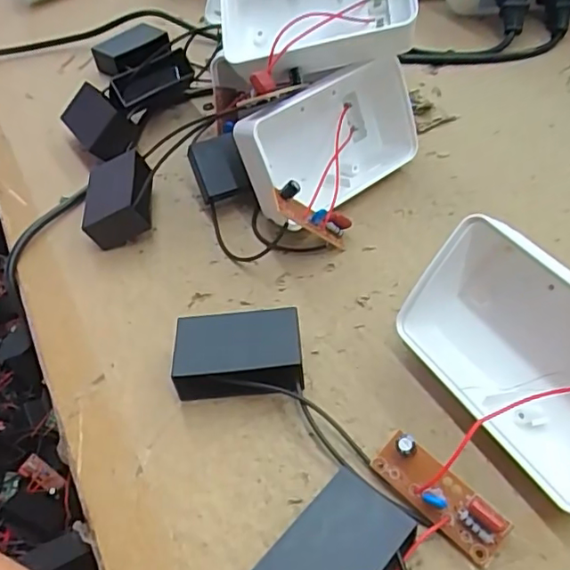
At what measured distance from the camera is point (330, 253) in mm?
268

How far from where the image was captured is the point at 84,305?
0.266 metres

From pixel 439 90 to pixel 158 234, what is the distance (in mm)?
199

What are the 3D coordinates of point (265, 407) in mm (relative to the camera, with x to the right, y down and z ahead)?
(-7, 47, 219)

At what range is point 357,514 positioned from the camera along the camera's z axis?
172mm

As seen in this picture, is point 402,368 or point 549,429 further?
point 402,368

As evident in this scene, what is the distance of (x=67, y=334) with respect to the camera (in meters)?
0.253

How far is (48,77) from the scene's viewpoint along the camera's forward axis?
0.424 m

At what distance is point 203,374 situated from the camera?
0.691 ft

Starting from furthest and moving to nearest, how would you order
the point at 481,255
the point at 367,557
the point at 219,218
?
1. the point at 219,218
2. the point at 481,255
3. the point at 367,557

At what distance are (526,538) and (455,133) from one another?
222mm

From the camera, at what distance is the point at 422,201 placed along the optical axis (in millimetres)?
291

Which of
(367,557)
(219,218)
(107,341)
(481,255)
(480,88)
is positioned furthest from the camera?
(480,88)

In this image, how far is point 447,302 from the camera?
22.6cm

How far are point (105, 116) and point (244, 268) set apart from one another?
130 mm

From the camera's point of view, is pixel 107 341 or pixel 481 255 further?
pixel 107 341

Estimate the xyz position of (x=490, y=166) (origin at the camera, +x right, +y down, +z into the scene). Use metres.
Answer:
(0.108, -0.063, 0.301)

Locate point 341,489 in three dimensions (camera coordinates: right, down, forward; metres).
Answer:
(0.018, 0.064, 0.178)

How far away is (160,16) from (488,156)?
0.278 meters

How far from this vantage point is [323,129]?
299mm

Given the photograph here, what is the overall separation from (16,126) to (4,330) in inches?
14.62

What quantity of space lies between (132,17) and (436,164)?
27.0 centimetres

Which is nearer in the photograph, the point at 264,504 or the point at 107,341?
the point at 264,504
